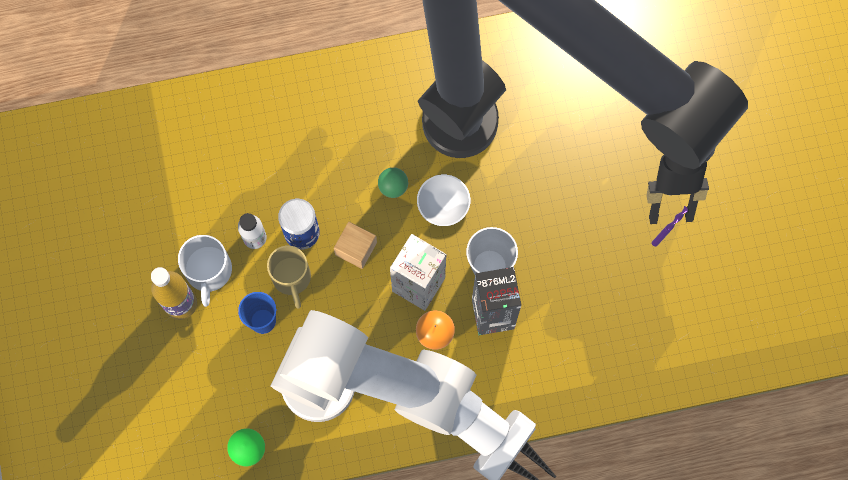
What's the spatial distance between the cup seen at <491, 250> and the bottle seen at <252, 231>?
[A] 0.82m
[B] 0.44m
B
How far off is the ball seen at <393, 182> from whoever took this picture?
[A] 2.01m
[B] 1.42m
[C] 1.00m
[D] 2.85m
D
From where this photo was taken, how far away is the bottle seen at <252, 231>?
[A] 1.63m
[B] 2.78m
B
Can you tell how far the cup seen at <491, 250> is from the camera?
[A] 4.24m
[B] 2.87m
B
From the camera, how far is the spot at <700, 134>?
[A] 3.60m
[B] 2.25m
B
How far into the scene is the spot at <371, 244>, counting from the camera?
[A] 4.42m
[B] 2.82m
B
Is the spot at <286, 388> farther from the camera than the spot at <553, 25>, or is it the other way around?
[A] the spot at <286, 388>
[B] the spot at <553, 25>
A
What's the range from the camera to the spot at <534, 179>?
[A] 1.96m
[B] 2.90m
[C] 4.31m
B
